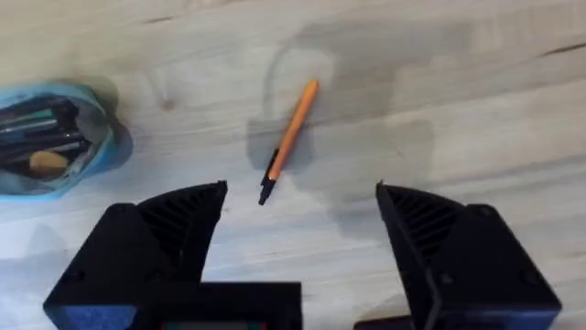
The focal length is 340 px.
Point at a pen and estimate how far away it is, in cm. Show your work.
Pixel: (288, 138)
Endpoints: (258, 204), (315, 81)
Apparent span = √((315 − 258)² + (204 − 81)²) = 136 px
Real span ≈ 14.5 cm
Distance = focal length × real span ÷ apparent span = 340 × 14.5 ÷ 136 = 36.2 cm
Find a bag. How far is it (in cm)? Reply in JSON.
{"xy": [55, 137], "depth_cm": 32.9}
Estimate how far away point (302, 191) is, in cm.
37.1
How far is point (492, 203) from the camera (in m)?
0.365
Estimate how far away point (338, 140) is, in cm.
35.6
